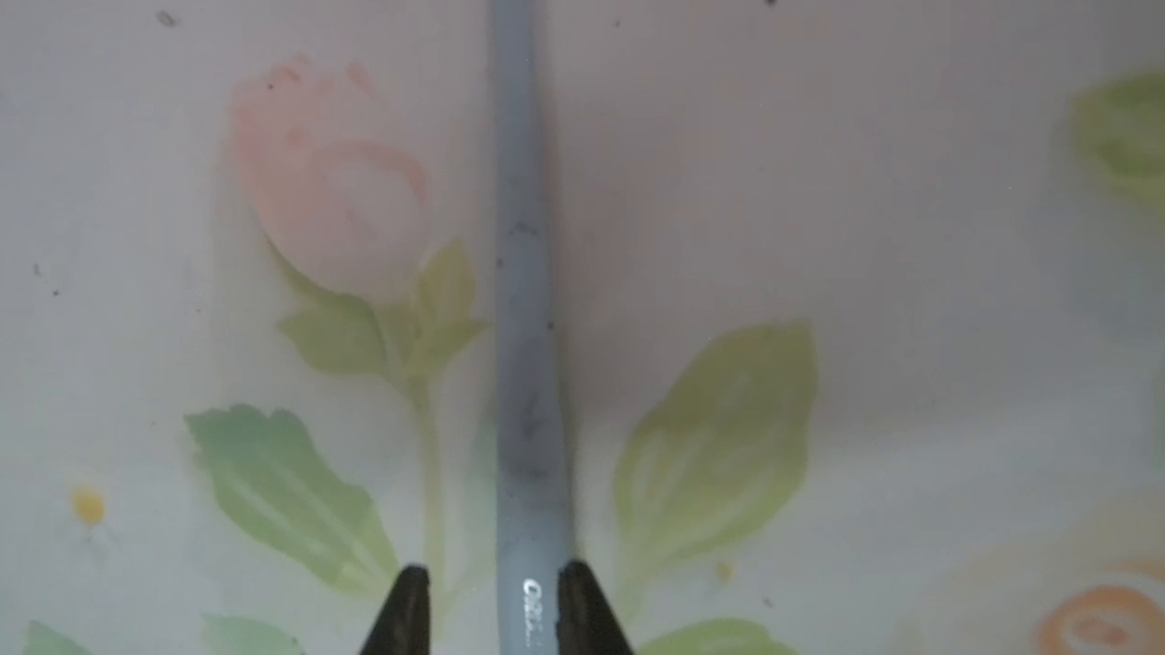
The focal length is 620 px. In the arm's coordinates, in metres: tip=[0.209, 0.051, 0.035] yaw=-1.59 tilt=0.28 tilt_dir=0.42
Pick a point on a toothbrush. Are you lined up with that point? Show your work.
Toothbrush: pixel (535, 525)
Spot straight below the gripper: (513, 476)
Offset right in the picture ≈ 0.005 m
Offset up in the picture ≈ -0.009 m
Picture right, in the arm's axes = (cos(yaw), sin(yaw)) = (cos(-1.59), sin(-1.59)) = (-0.019, -1.000)
Picture up, in the arm's axes = (-sin(yaw), cos(yaw)) = (1.000, -0.019)
Move = offset right · picture right + offset up · picture up = 0.005 · (-0.019, -1.000) + (-0.009) · (1.000, -0.019) = (-0.009, -0.005) m
Target = tip + move = (0.209, 0.051) + (-0.009, -0.005) = (0.200, 0.046) m
Distance to move = √((-0.009)² + (-0.005)²) = 0.010 m
Lined up (within 0.02 m)? 0.010 < 0.02, so yes
